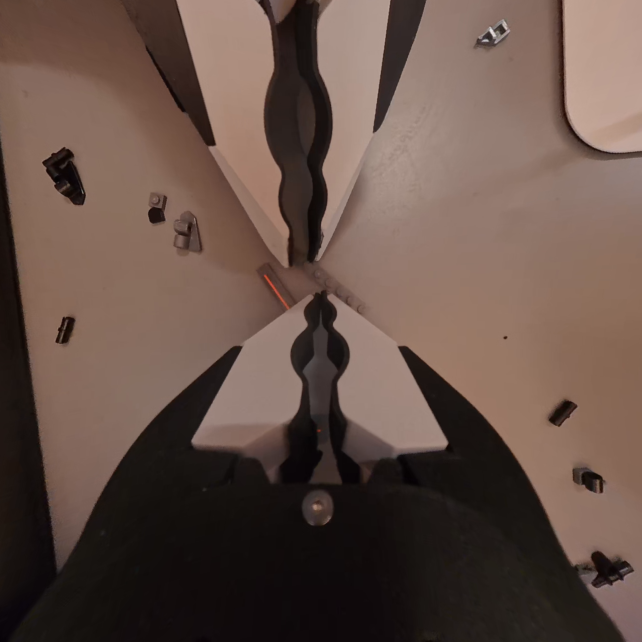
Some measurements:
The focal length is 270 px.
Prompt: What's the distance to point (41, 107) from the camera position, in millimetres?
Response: 158

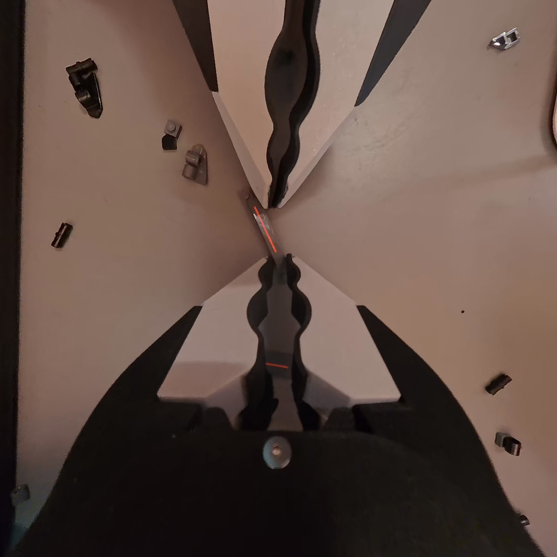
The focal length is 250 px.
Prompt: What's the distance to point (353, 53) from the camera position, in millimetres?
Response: 92

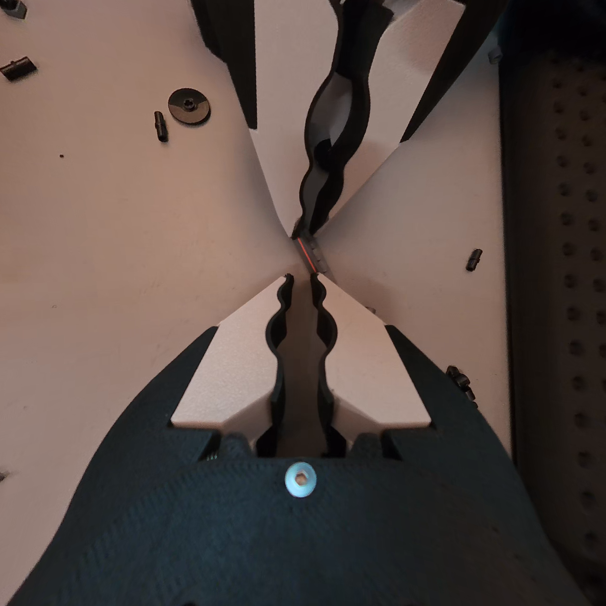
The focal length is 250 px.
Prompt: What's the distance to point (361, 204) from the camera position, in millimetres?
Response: 171

